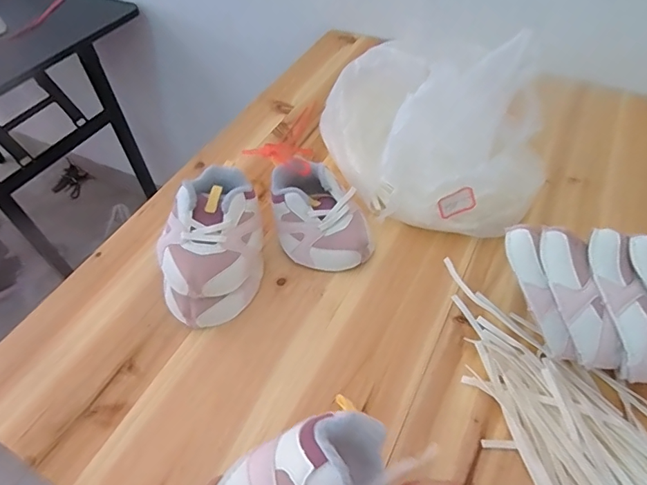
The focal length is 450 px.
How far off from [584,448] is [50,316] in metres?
0.514

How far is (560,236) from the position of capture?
376 mm

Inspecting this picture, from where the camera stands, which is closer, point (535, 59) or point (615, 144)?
point (615, 144)

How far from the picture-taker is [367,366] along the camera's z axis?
1.356 feet

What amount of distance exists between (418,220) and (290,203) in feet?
0.466

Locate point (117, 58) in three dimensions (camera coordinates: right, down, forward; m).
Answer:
(-0.532, -0.475, 1.167)

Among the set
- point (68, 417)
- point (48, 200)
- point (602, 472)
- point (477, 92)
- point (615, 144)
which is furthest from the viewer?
point (48, 200)

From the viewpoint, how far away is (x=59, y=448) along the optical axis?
1.256ft

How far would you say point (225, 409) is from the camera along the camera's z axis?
397mm

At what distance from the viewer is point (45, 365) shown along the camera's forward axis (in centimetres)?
43.6

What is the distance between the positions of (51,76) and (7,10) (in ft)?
1.322

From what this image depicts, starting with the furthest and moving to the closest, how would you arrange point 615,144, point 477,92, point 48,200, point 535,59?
point 48,200, point 535,59, point 615,144, point 477,92

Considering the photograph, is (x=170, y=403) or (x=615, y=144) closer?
(x=170, y=403)

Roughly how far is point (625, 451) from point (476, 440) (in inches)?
4.31

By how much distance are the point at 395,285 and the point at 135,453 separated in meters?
0.284

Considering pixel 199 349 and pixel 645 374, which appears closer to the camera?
pixel 645 374

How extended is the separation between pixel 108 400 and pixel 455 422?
30.9 cm

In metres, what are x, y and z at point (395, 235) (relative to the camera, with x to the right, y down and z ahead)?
(0.082, -0.008, 0.511)

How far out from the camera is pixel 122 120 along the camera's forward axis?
1308 mm

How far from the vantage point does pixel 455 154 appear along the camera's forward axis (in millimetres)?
475

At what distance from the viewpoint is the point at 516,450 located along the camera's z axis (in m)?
0.359

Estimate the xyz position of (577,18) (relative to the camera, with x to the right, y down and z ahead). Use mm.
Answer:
(380, -334, 673)

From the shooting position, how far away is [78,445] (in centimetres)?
38.3
